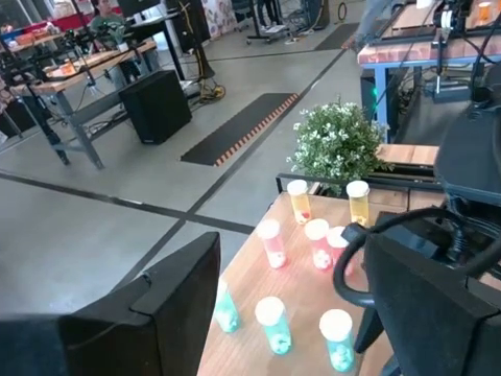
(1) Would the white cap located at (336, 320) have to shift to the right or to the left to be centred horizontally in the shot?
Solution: Left.
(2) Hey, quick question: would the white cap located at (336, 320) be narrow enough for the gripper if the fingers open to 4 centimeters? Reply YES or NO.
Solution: YES.
